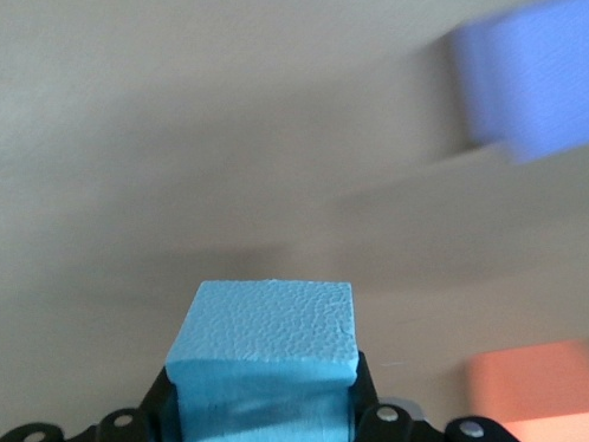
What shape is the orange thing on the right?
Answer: Boxy, with flat sides
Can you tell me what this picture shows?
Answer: A textured light blue block sits in front of a black part with screws at the bottom, with a blurry blue block at the upper right and an orange block at the lower right on a plain greyish surface.
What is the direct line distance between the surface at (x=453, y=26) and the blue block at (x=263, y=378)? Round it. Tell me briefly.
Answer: Estimated: 19 centimetres.
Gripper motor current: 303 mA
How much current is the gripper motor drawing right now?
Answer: 303 mA
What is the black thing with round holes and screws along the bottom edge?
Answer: Probably part of the gripper
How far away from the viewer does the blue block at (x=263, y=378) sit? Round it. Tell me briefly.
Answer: 13 centimetres or so.
